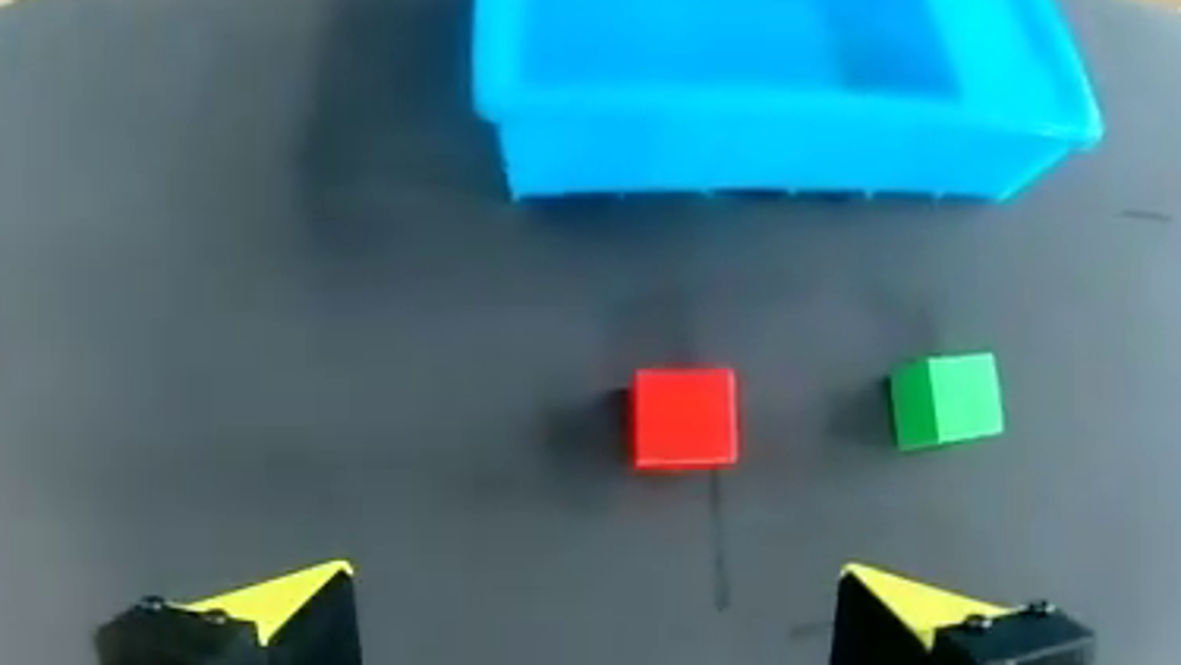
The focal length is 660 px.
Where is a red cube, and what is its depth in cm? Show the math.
Position in the image: (684, 417)
Edges: (628, 420), (738, 420)
Span in pixels = 738 - 628 = 110 px
Real span ≈ 3.4 cm
Depth = focal length · real span / span in pixels = 660 · 3.4 / 110 = 20.4 cm
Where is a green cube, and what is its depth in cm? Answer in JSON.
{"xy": [943, 398], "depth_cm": 20.1}
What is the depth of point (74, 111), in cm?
25.4
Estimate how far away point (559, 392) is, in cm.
22.8
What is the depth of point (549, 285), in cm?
23.8
